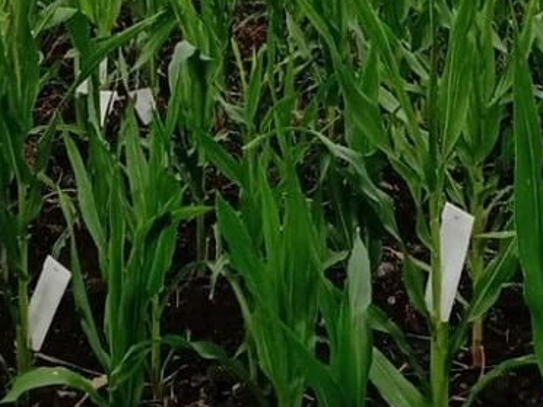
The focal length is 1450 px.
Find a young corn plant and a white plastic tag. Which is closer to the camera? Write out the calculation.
Young corn plant: pixel (3, 76), depth ≈ 235.7 cm
White plastic tag: pixel (451, 258), depth ≈ 208.0 cm
Compare the depths: 208.0 < 235.7
Closer to the camera: white plastic tag
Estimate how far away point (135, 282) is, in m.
2.011
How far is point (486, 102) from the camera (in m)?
2.351
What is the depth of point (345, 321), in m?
1.756
